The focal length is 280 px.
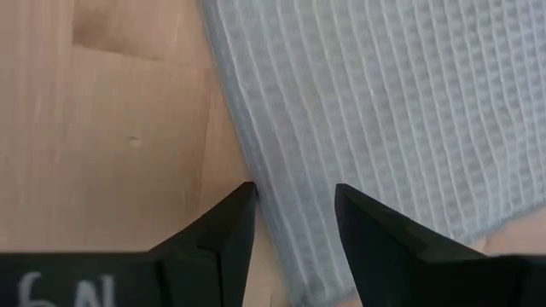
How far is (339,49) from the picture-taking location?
110 mm

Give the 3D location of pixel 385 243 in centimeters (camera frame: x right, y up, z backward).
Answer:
(3.0, -2.4, -7.2)

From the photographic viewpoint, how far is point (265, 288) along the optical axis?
0.118m

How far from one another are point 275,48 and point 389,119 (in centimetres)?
5.6

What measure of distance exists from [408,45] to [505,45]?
4.9cm

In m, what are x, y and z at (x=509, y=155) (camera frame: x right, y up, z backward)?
(0.113, -0.001, -0.130)

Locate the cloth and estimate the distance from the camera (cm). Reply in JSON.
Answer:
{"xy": [385, 111], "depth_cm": 11.7}

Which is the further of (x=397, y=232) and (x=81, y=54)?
(x=81, y=54)

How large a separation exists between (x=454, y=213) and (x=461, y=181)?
0.61 inches

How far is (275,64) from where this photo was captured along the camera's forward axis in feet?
0.344

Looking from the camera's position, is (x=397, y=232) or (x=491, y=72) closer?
(x=397, y=232)

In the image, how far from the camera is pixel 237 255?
0.235 ft

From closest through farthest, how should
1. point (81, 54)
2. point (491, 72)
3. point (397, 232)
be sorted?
point (397, 232), point (81, 54), point (491, 72)

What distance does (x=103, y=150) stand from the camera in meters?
0.099

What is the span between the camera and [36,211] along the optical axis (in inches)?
3.83

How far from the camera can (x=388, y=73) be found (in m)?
0.115

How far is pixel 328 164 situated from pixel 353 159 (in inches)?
0.46

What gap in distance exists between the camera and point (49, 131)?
0.095 m
